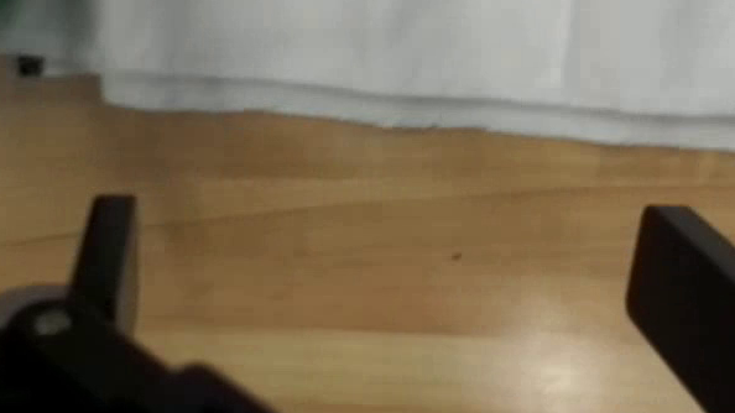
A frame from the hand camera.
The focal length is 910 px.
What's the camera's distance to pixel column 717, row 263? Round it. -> Around 15 cm
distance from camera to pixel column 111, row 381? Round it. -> Around 10 cm
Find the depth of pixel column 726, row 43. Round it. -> Around 27 cm
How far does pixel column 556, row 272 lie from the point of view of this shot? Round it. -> Around 29 cm
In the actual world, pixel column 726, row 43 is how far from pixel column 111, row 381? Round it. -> Around 22 cm
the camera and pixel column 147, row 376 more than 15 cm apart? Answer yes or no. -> No
